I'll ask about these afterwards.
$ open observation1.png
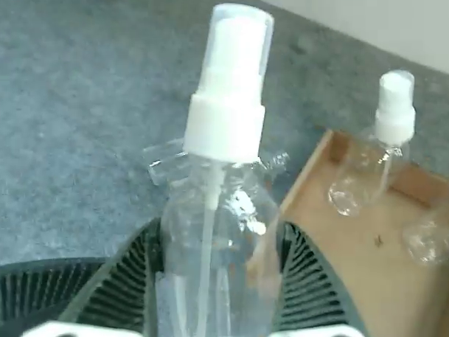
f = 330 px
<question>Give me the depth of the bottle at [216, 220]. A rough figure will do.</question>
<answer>About 12 centimetres</answer>
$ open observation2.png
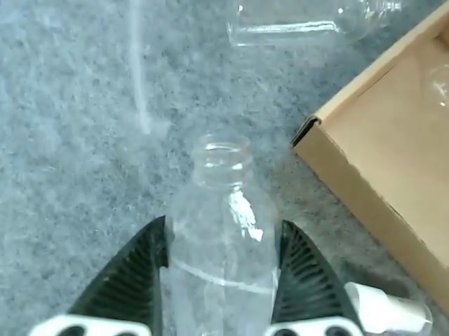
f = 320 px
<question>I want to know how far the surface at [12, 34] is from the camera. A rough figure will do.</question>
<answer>About 20 centimetres</answer>
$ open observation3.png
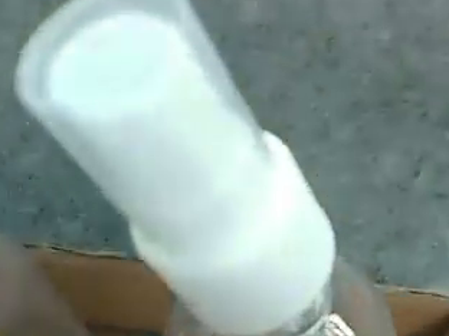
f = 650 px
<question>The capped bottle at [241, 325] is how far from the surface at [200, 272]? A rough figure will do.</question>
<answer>About 1 centimetre</answer>
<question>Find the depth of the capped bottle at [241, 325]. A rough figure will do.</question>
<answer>About 8 centimetres</answer>
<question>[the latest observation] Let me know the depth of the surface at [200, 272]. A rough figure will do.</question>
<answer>About 7 centimetres</answer>
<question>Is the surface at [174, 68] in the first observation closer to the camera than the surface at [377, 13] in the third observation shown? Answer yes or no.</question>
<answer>No</answer>
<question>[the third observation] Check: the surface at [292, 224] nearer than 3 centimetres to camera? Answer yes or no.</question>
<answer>No</answer>
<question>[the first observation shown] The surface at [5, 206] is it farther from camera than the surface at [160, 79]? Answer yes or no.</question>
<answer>No</answer>
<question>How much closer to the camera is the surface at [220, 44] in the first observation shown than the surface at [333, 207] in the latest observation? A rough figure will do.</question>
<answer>11 centimetres</answer>
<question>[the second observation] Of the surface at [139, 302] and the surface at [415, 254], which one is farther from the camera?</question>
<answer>The surface at [415, 254]</answer>
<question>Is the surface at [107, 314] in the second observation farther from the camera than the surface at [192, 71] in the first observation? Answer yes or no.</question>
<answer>No</answer>
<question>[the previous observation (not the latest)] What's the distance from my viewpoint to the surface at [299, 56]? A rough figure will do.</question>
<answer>About 22 centimetres</answer>
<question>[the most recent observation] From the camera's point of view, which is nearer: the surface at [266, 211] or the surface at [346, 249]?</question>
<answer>The surface at [266, 211]</answer>
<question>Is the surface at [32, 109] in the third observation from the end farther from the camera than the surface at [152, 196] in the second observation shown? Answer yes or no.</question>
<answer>Yes</answer>
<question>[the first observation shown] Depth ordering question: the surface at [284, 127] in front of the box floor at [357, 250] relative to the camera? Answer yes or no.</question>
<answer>No</answer>
